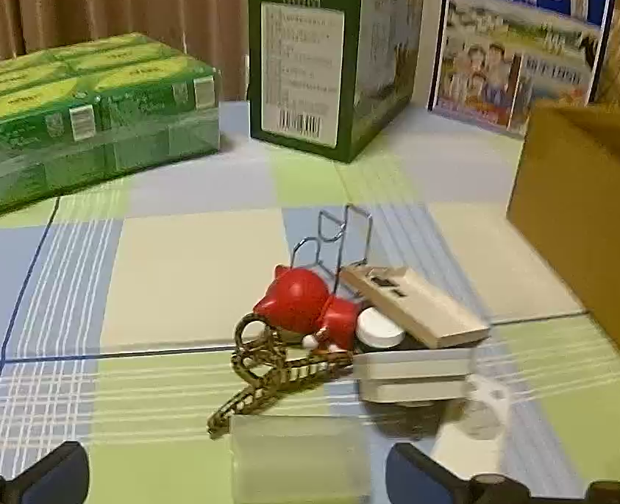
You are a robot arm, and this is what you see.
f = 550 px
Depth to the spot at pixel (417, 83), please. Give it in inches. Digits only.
30.9
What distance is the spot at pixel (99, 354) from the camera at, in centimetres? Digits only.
34.8
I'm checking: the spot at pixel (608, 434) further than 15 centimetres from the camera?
yes
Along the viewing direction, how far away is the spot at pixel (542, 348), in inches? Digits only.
15.3
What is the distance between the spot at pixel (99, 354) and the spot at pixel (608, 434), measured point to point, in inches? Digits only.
14.0
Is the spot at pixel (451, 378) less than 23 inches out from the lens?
yes
